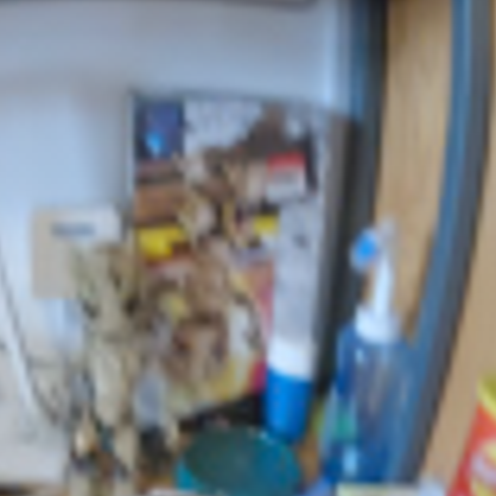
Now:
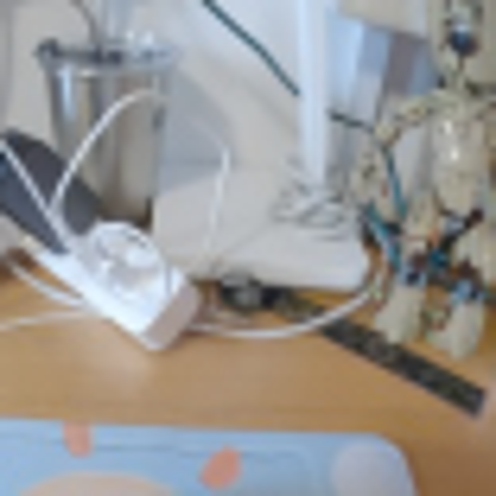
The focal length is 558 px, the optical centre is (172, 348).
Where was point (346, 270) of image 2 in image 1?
[52, 468]
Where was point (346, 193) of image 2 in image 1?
[56, 413]
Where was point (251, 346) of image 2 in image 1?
out of view
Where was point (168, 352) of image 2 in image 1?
out of view
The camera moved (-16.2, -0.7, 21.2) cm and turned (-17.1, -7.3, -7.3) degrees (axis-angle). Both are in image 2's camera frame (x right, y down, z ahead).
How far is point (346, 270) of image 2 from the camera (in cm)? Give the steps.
Match in image 1: (52, 468)
Lens distortion: too large to triangulate
Depth by eye ≈ 33.4 cm
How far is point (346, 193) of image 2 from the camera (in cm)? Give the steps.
Match in image 1: (56, 413)
Lens distortion: too large to triangulate
Depth by eye ≈ 35.0 cm
